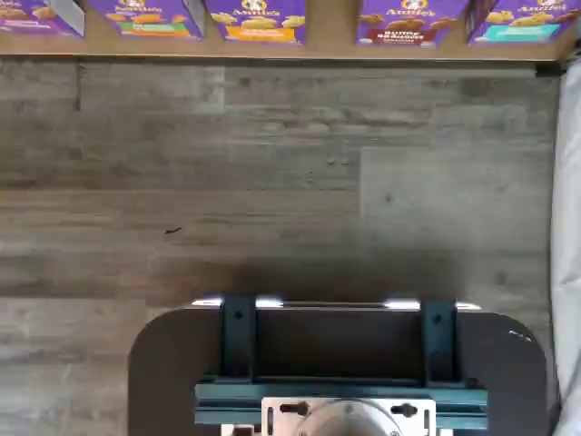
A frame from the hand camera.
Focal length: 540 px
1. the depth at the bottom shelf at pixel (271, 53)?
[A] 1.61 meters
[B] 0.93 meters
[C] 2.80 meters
[B] 0.93 meters
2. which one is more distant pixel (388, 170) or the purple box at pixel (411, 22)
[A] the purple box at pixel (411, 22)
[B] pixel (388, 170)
[B] pixel (388, 170)
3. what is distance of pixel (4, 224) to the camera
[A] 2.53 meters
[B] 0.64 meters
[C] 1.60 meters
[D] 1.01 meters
[D] 1.01 meters
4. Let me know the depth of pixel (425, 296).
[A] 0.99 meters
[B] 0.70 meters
[A] 0.99 meters
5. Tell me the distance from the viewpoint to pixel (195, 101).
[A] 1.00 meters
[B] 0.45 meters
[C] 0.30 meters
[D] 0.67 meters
[A] 1.00 meters
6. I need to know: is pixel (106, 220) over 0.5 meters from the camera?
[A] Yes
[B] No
[A] Yes
